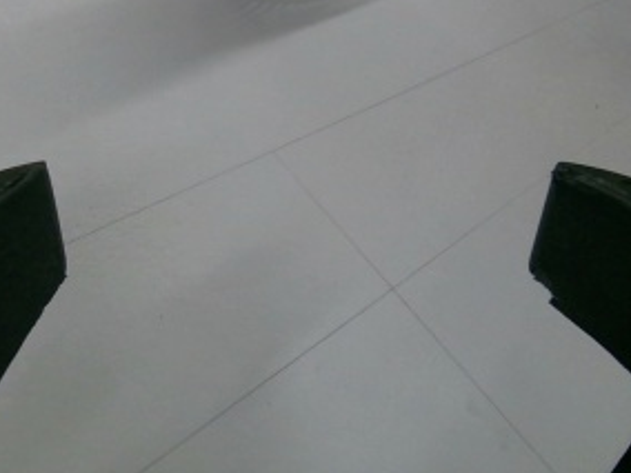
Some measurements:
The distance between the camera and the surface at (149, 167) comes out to 8.9in.
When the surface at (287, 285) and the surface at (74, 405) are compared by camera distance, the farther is the surface at (287, 285).
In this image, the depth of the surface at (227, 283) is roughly 8.1in.
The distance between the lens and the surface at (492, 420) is 8.1in.
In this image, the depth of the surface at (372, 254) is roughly 9.2in.
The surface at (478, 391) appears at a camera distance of 8.3in.
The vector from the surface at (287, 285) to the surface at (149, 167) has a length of 3.4in.
